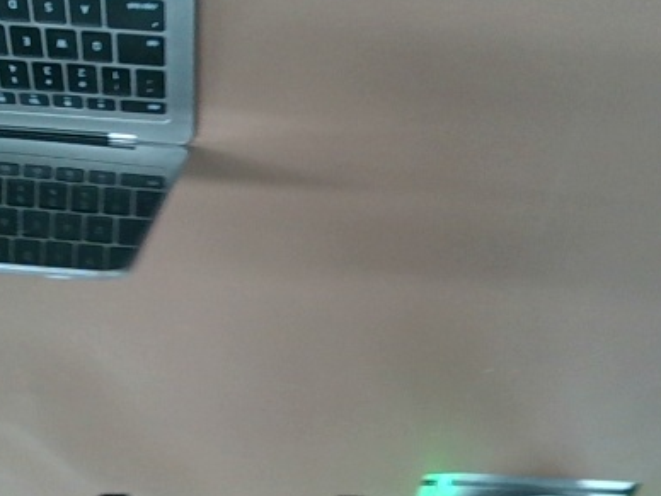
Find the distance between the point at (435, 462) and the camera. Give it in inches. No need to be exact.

Approx. 22 in.

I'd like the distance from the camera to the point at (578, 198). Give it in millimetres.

Approx. 442 mm.

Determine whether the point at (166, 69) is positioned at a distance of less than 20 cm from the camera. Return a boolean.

False

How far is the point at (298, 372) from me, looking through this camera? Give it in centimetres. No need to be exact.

Approx. 50 cm.

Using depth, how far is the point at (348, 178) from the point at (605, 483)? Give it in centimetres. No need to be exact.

Approx. 39 cm.

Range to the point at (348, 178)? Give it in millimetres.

Approx. 420 mm.

